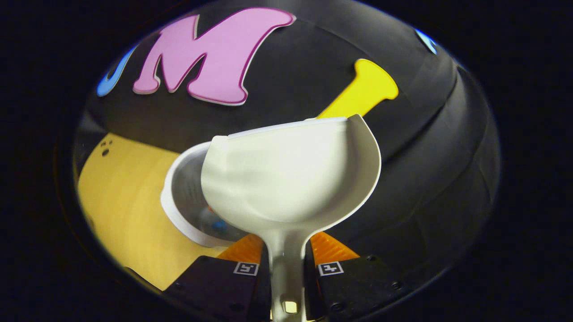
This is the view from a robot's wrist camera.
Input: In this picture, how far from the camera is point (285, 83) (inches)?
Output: Around 9 in
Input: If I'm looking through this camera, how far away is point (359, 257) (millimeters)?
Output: Around 67 mm
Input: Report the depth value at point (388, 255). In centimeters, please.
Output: Around 48 cm
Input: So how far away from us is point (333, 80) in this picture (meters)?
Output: Around 0.22 m
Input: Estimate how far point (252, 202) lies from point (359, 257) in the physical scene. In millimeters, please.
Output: Around 134 mm
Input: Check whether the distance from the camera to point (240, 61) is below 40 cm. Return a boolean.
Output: True
